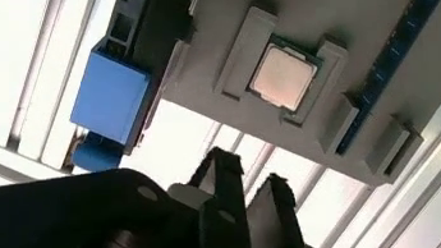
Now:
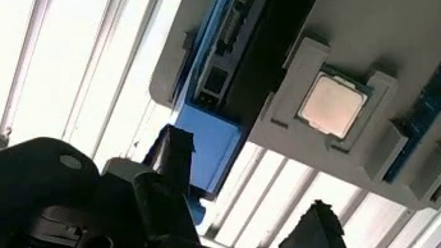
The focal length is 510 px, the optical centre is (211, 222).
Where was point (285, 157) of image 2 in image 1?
[240, 131]
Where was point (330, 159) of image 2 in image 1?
[283, 132]
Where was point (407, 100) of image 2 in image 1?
[359, 72]
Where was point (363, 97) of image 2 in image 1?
[313, 68]
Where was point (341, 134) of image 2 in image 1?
[293, 107]
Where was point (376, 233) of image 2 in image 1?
[336, 210]
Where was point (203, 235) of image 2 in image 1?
hidden
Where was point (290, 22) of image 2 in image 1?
out of view
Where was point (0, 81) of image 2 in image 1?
out of view
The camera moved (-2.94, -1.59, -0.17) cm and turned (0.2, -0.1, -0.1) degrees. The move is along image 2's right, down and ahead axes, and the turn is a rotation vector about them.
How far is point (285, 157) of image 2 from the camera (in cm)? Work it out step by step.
In image 1: (240, 131)
Lens distortion: small
Corrected for the turn = (240, 131) rotated by (-0.2, 0.1, 0.1) degrees = (241, 133)
Disparity in x = 241 - 285 = -44 px
Pixels from centre = 241 - 211 = 30 px
Depth = (focal length * move right - pixels from centre * move ahead) / disparity = (510 * (-2.94) - 30 * (-0.17)) / (-44) = (-1499.4 - (-5.1)) / (-44) = -1494.3 / (-44) = 34.0 cm
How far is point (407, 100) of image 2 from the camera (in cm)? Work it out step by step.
In image 1: (359, 72)
Lens distortion: small
Corrected for the turn = (359, 72) rotated by (-0.2, 0.1, 0.1) degrees = (360, 74)
Disparity in x = 360 - 407 = -47 px
Pixels from centre = 360 - 211 = 149 px
Depth = (focal length * move right - pixels from centre * move ahead) / disparity = (510 * (-2.94) - 149 * (-0.17)) / (-47) = (-1499.4 - (-25.33)) / (-47) = -1474.07 / (-47) = 31.4 cm
